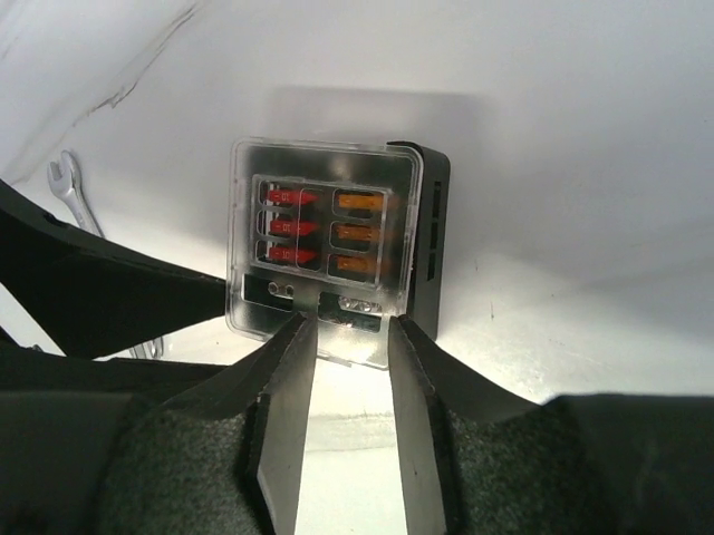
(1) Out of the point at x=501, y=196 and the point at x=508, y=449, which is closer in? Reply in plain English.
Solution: That would be the point at x=508, y=449.
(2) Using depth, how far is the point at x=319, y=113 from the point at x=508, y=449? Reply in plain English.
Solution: Around 195 millimeters, point to point.
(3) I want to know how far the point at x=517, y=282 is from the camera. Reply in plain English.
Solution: That's 177 millimeters.
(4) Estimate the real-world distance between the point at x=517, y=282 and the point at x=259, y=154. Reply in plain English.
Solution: They're about 120 millimeters apart.
